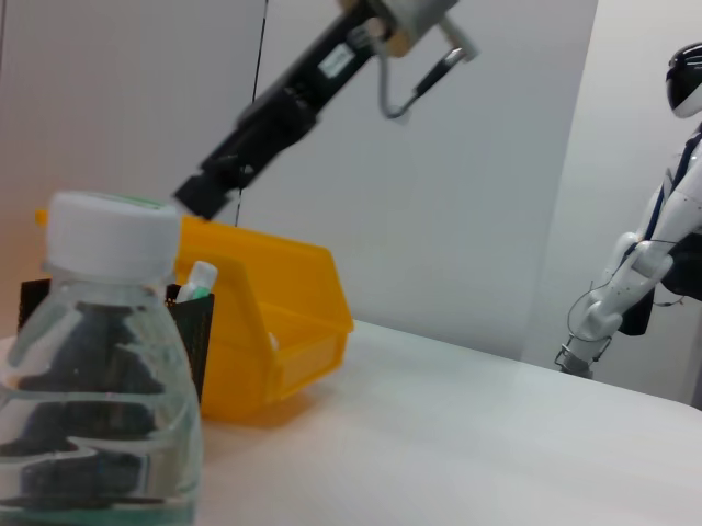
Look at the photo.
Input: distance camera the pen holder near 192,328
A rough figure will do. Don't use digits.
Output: fourteen inches
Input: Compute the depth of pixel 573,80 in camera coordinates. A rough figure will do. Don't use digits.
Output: thirty inches
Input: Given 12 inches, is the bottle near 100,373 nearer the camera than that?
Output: yep
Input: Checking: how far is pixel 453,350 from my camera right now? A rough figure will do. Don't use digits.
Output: thirty-one inches
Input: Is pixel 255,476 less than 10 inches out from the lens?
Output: nope
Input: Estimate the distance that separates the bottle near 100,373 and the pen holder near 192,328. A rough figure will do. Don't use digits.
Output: eight inches
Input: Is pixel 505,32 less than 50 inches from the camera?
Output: yep
